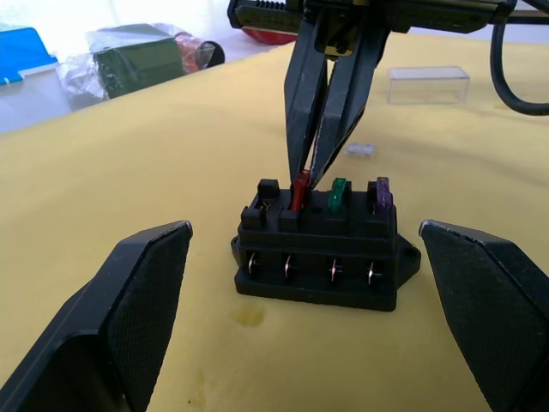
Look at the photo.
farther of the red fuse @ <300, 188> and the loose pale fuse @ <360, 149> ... The loose pale fuse
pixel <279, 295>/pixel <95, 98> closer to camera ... Pixel <279, 295>
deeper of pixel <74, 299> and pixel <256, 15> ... Pixel <256, 15>
